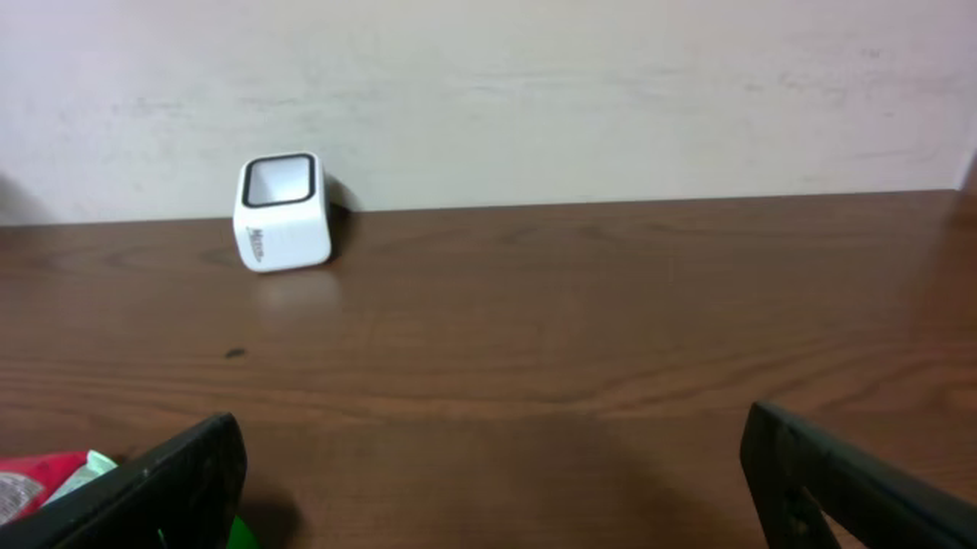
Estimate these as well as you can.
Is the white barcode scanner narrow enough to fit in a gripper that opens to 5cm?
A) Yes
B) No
B) No
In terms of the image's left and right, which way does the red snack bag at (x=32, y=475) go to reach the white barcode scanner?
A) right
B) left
A) right
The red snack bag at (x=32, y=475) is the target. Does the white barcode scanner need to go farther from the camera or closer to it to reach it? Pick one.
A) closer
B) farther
A) closer
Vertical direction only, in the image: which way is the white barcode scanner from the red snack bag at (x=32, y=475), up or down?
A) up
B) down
A) up
